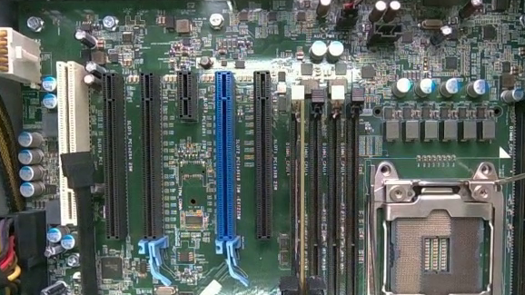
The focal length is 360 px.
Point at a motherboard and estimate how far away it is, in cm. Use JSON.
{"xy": [194, 102], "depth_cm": 19.2}
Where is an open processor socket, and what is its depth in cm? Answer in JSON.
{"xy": [438, 250], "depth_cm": 19.8}
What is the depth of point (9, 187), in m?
0.19
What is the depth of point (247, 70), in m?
0.20
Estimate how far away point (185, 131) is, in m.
0.20
